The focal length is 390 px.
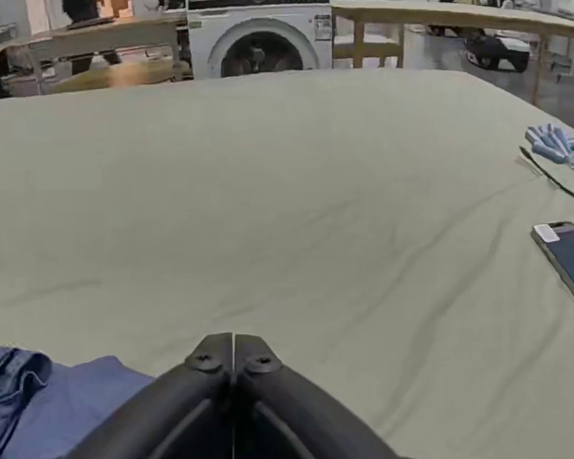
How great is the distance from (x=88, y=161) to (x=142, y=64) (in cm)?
175.5

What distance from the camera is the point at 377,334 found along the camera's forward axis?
0.308 m

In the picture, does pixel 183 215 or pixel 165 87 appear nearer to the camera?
pixel 183 215

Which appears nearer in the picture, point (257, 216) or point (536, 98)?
point (257, 216)

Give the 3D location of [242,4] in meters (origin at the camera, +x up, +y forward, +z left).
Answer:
(0.862, 1.309, 0.154)

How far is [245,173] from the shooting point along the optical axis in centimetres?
53.7

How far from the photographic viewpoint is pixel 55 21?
4.982 metres

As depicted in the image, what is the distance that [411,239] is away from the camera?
16.17 inches

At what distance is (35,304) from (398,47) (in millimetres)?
2548

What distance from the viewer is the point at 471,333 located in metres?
0.302

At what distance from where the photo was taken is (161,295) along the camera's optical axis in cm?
33.8

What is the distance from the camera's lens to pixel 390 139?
0.641 m

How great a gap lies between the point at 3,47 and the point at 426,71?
5.789 ft

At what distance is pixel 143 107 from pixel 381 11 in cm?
109.1

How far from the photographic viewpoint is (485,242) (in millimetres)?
401

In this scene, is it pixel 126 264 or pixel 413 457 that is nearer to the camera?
pixel 413 457

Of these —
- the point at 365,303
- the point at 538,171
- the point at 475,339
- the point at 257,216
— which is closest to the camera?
the point at 475,339

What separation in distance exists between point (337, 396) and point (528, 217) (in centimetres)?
34.5

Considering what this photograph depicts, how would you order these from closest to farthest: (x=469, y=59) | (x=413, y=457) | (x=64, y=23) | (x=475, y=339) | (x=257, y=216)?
(x=413, y=457), (x=475, y=339), (x=257, y=216), (x=469, y=59), (x=64, y=23)

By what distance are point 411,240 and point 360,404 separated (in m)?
0.204

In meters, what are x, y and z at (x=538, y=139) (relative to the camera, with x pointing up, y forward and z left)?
(0.149, 0.627, -0.483)

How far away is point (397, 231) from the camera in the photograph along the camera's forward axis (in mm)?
421

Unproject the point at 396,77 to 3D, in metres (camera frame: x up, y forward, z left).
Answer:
(0.420, 1.024, -0.325)
